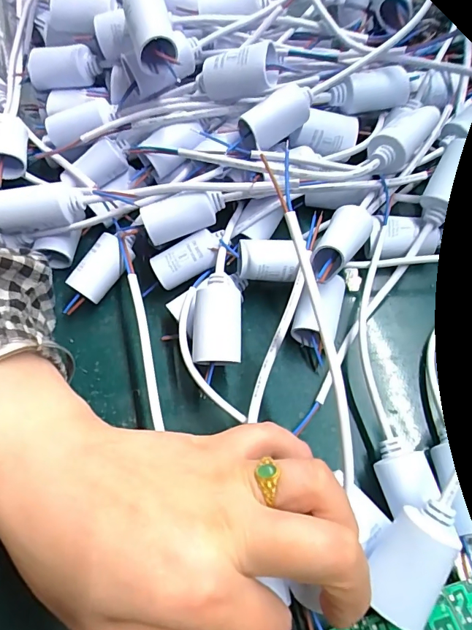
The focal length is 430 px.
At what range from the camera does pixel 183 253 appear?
0.878 feet

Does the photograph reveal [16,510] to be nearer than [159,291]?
Yes

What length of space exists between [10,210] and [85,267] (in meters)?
0.06

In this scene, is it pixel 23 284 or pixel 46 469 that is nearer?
pixel 46 469

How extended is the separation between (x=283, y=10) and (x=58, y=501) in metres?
0.32

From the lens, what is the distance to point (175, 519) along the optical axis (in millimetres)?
153

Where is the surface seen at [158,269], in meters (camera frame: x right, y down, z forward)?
(-0.049, -0.029, 0.272)

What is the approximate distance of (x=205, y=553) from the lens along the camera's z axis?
14.7 cm

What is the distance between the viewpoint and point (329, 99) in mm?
288

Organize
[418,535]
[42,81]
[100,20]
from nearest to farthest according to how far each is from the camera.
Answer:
1. [418,535]
2. [100,20]
3. [42,81]

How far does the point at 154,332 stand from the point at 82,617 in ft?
0.54

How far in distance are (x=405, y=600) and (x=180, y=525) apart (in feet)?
0.34

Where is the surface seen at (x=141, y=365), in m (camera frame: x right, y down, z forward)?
(-0.060, 0.032, 0.271)

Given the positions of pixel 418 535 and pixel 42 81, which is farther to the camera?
pixel 42 81

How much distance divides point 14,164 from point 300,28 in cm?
21.9

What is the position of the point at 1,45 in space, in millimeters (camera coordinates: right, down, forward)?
(-195, -224, 355)

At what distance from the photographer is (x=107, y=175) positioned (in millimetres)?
298

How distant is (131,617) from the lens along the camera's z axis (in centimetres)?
14.6

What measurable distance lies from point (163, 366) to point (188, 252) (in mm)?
74

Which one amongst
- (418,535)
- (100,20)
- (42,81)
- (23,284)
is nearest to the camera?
(418,535)

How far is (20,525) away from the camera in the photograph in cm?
15.2

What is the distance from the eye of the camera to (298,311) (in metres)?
0.26

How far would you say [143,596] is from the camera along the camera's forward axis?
14.3 cm
